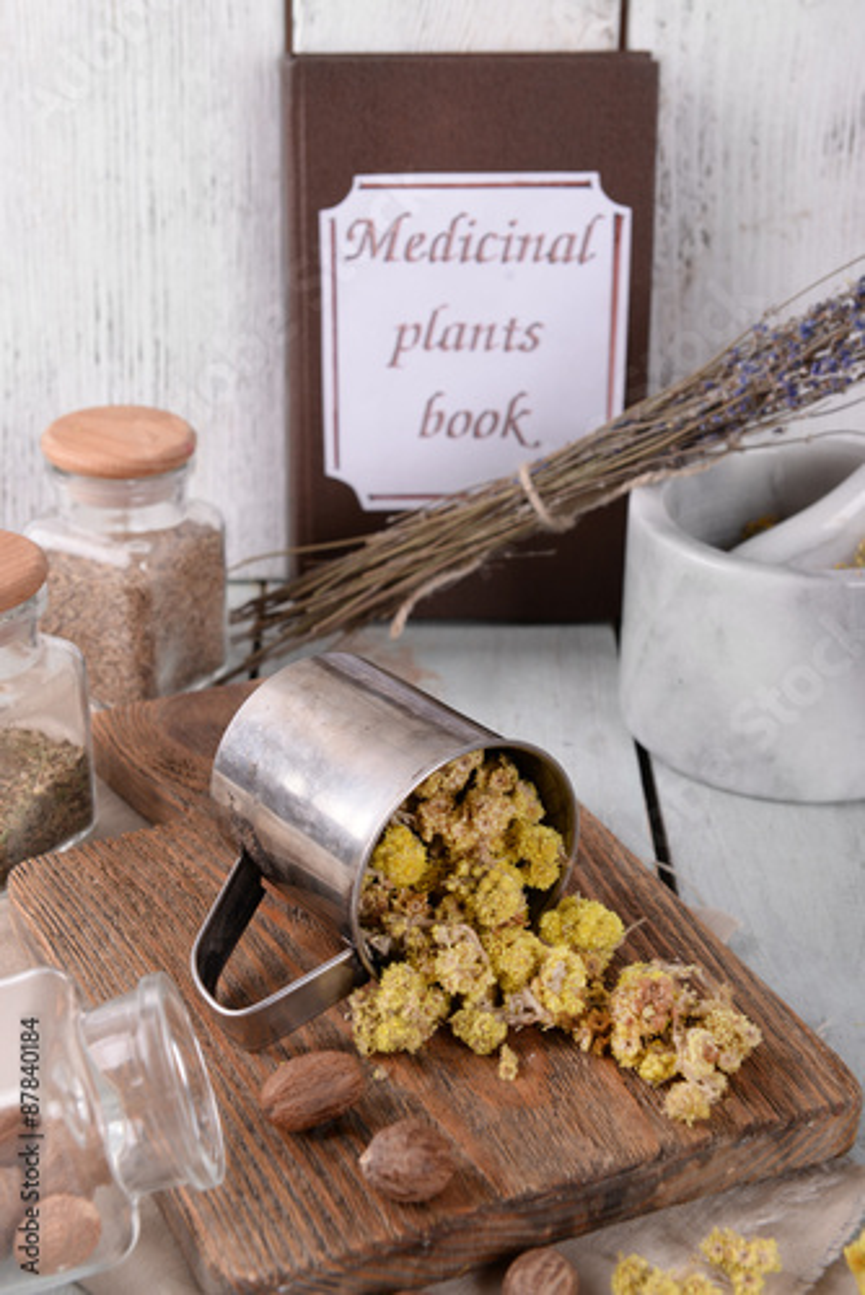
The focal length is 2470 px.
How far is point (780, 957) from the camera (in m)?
0.72
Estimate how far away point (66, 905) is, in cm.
70.4
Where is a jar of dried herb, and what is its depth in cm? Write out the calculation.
Pixel: (133, 552)
Opposite edges: (107, 407), (159, 695)
Apparent span = √((159 - 107)² + (695 - 407)²) = 293 px
Real span ≈ 9.5 cm
Depth = focal length · real span / apparent span = 2470 · 9.5 / 293 = 80.1 cm
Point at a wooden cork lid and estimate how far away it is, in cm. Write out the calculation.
Pixel: (117, 441)
Opposite edges: (42, 444), (192, 441)
Apparent span = √((192 - 42)² + (444 - 441)²) = 150 px
Real span ≈ 4.8 cm
Depth = focal length · real span / apparent span = 2470 · 4.8 / 150 = 79.0 cm
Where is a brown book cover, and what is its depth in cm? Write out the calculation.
Pixel: (462, 141)
Opposite edges: (457, 58), (477, 617)
Apparent span = √((477 - 457)² + (617 - 58)²) = 559 px
Real span ≈ 18.6 cm
Depth = focal length · real span / apparent span = 2470 · 18.6 / 559 = 82.2 cm
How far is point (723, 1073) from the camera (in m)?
0.65
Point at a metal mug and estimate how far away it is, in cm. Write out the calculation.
Pixel: (332, 814)
Opposite edges: (208, 1006), (415, 690)
Apparent span = √((415 - 208)² + (1006 - 690)²) = 378 px
Real span ≈ 10.3 cm
Depth = focal length · real span / apparent span = 2470 · 10.3 / 378 = 67.3 cm
